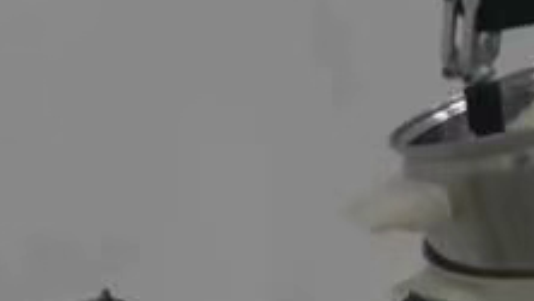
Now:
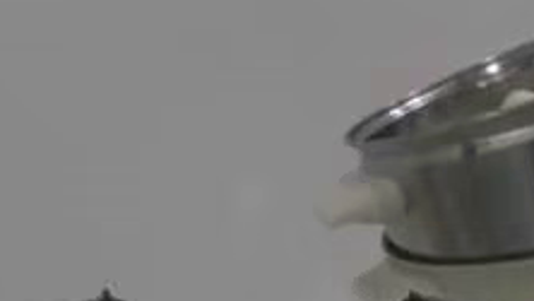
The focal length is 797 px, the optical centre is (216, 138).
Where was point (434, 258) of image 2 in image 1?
[480, 270]
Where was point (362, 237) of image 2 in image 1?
[401, 243]
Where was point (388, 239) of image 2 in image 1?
[430, 247]
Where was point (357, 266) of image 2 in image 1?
[395, 272]
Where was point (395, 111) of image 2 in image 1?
[439, 115]
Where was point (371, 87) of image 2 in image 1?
[407, 92]
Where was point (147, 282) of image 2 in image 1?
[171, 282]
